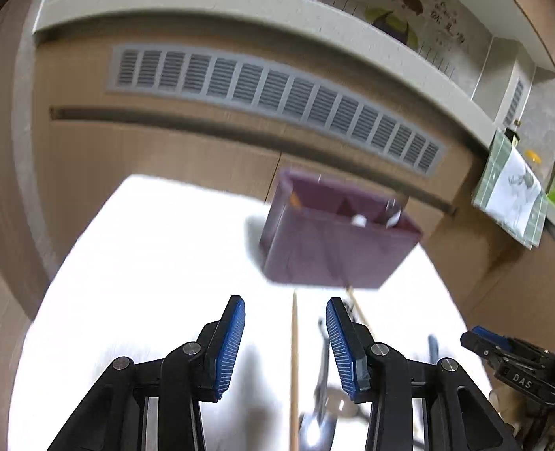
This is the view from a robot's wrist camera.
[request] Is the metal utensil at (323,386) in front of the purple organiser box at (339,244), as seen from the camera?
[reply] yes
[request] Kindly provide the distance between the white towel at (145,268) and the metal utensil at (323,386). [cm]
[reply] 21.3
[request] How much is the distance from the grey vent at (275,86) to the wooden chopstick at (293,386)? [cm]
[reply] 35.8
[request] Estimate how far from the lens the wooden chopstick at (293,386) is. [cm]
[reply] 17.8
[request] What's the camera depth reading for the metal spoon at (394,217)? [cm]
[reply] 30.3
[request] I need the actual distance from the wooden handle at (295,201) to the metal spoon at (394,217), not the on-screen one. [cm]
[reply] 16.3
